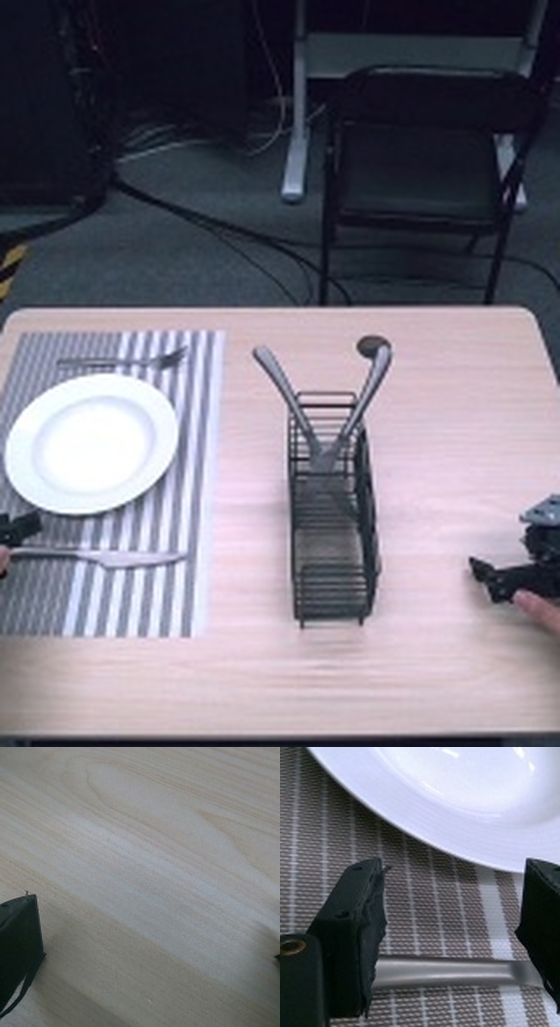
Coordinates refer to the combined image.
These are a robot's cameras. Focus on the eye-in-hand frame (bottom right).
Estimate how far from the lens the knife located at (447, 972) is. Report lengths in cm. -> 15 centimetres.
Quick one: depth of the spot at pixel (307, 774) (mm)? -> 168 millimetres.
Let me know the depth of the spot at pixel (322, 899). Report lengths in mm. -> 147 millimetres.
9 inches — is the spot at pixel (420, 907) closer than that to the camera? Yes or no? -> Yes.
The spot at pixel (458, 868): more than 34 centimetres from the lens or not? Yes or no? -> No.
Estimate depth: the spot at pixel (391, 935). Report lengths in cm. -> 15 centimetres.
